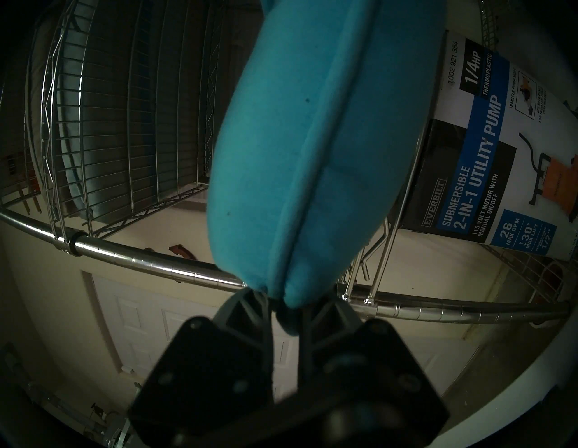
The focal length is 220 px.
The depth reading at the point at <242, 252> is 8.6 centimetres.
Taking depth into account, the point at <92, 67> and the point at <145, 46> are 12.6 centimetres apart.
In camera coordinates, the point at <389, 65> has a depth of 6.5 centimetres.
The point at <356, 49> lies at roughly 6.1 centimetres from the camera.
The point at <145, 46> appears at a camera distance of 30.2 centimetres.
